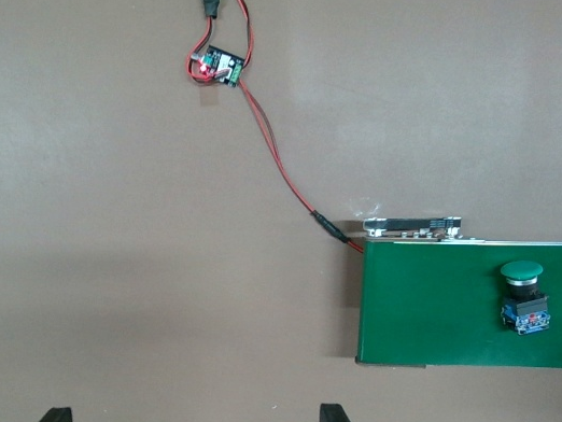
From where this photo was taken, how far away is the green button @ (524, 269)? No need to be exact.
18in

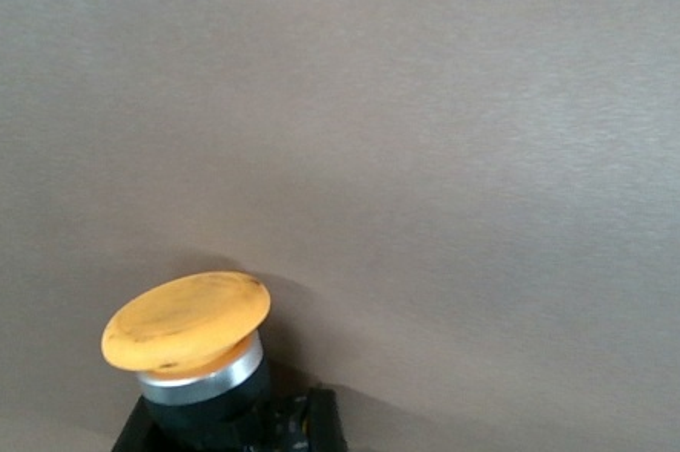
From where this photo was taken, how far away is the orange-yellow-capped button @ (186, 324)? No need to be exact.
5in

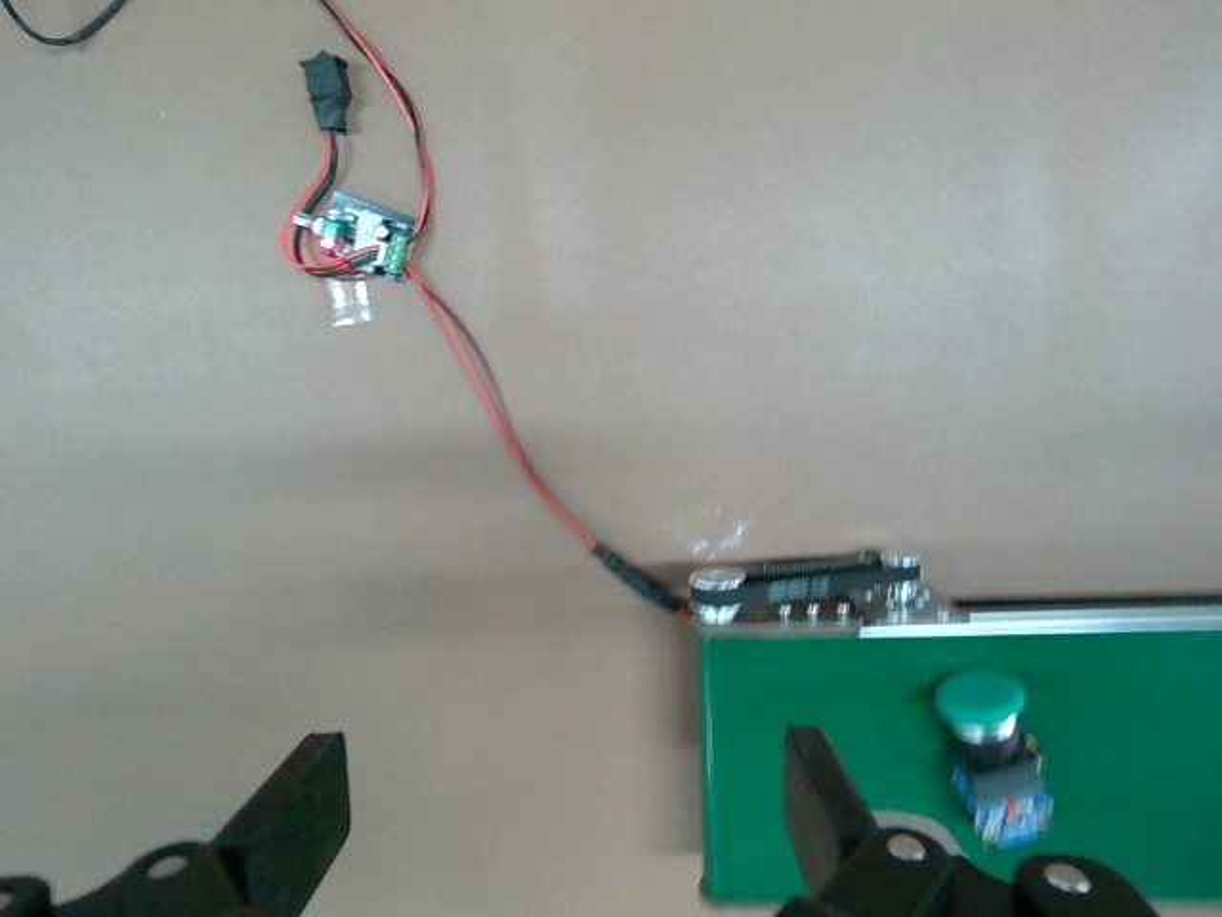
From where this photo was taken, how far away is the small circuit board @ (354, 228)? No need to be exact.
16in

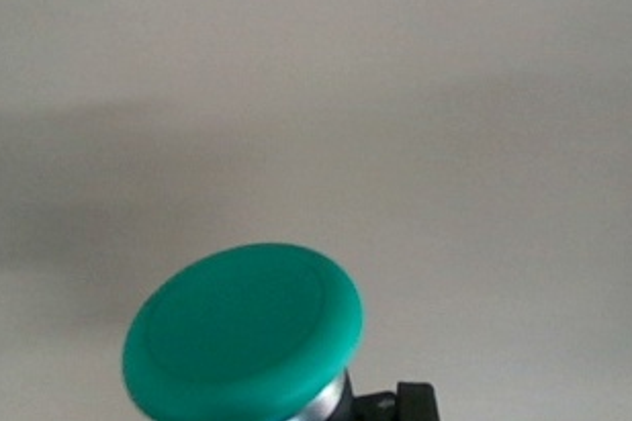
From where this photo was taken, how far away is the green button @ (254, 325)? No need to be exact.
5in

